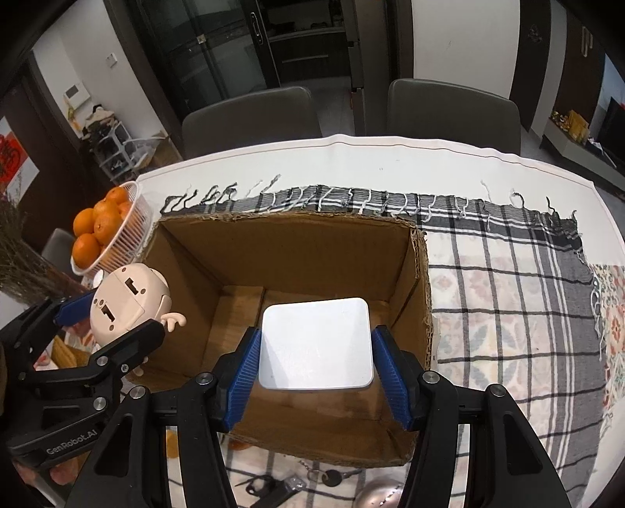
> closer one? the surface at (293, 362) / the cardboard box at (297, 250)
surface at (293, 362)
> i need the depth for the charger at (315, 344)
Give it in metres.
0.106
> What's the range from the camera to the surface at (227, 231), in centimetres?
18.9
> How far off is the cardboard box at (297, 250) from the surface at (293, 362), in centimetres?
11.0
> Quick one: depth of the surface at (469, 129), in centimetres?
41.4
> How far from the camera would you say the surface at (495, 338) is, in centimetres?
23.0
